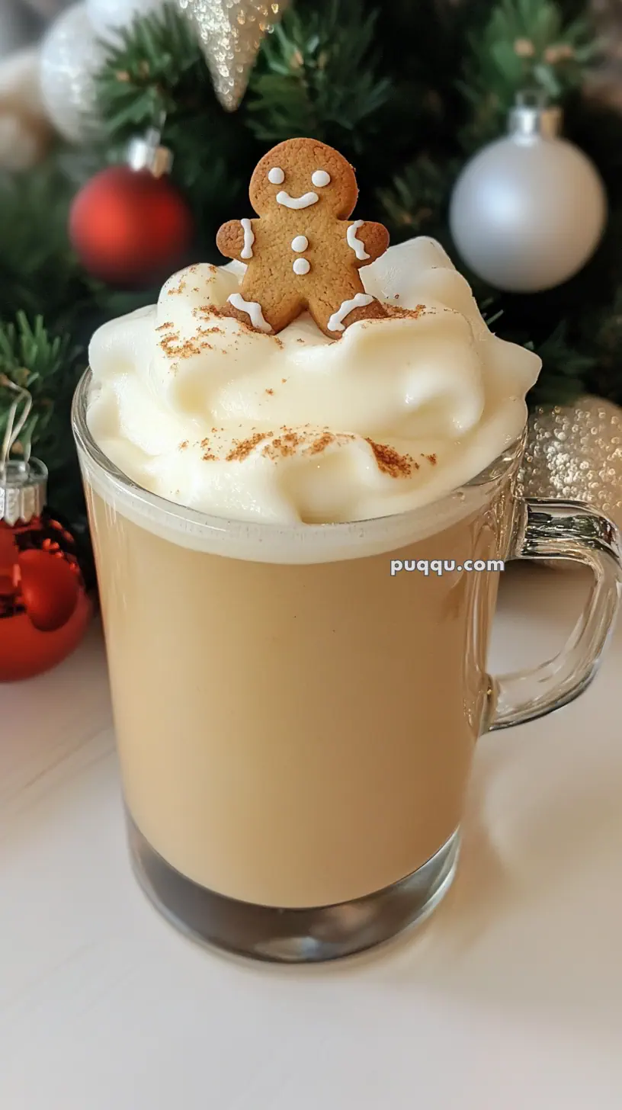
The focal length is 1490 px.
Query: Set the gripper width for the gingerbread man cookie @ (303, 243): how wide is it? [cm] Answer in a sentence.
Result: The gingerbread man cookie @ (303, 243) is approximately 3.6cm in width.
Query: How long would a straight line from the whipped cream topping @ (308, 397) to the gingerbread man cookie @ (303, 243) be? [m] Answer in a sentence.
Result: Between the whipped cream topping @ (308, 397) and the gingerbread man cookie @ (303, 243), the distance is 0.039m.
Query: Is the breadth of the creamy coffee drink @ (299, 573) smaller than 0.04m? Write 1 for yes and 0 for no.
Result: 0
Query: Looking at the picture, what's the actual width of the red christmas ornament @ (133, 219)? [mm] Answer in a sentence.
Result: The width of the red christmas ornament @ (133, 219) is 42mm.
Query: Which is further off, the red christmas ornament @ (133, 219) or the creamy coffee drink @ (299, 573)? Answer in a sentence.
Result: From the camera's viewpoint, the farther of the red christmas ornament @ (133, 219) and the creamy coffee drink @ (299, 573) is the red christmas ornament.
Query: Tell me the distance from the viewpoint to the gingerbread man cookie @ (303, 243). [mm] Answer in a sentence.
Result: The gingerbread man cookie @ (303, 243) sits 316mm from the camera.
